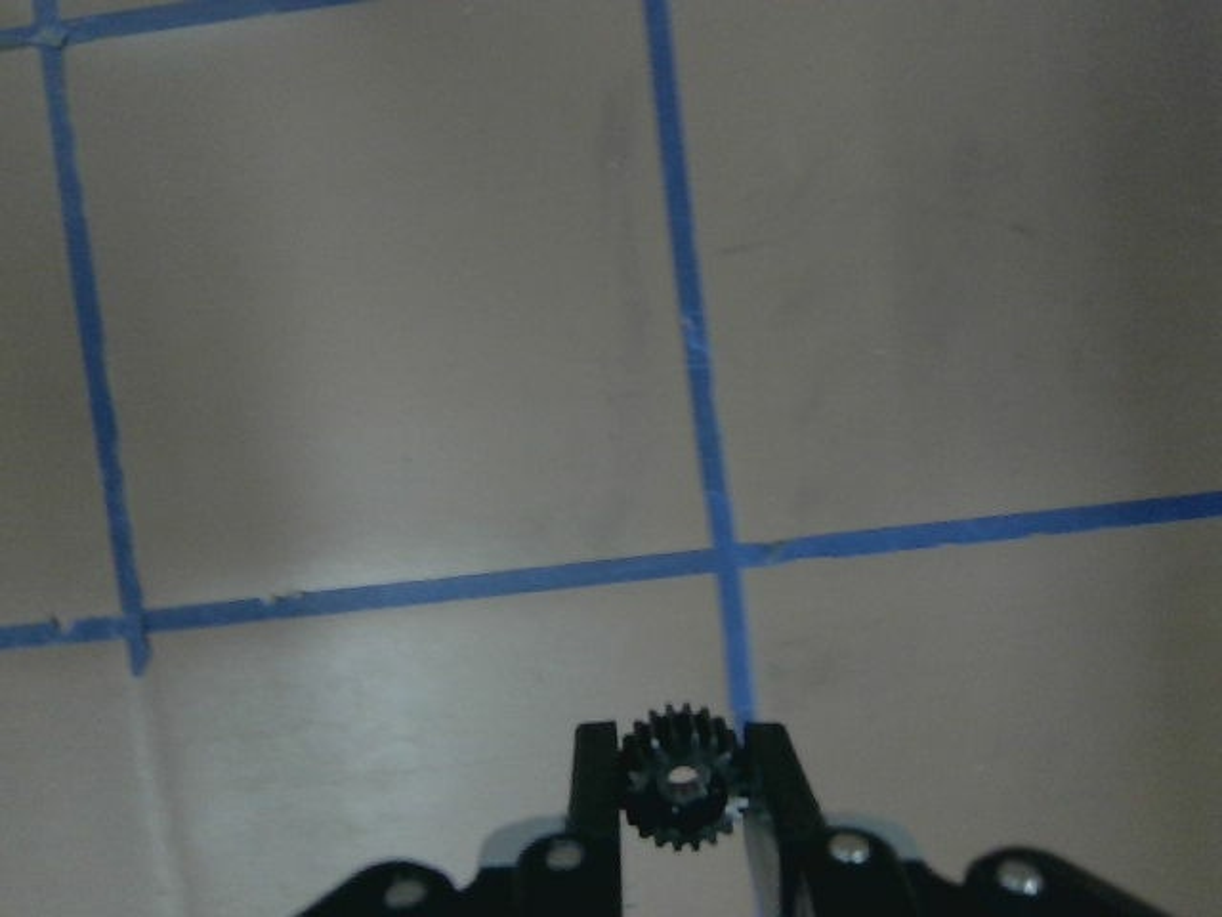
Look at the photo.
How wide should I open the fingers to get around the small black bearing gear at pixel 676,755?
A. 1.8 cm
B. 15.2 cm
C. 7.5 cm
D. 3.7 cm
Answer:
A.
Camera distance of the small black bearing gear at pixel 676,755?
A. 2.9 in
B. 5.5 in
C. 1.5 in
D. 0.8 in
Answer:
B.
